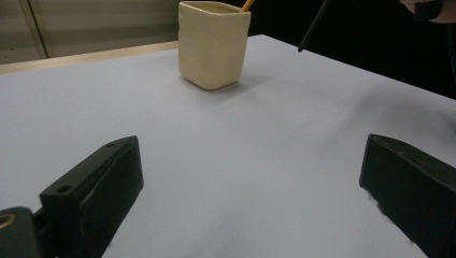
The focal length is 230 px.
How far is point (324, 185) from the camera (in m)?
0.23
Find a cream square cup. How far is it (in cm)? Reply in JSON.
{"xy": [214, 24], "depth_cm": 29.5}
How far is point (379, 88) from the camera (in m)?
0.46
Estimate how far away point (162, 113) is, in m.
0.29
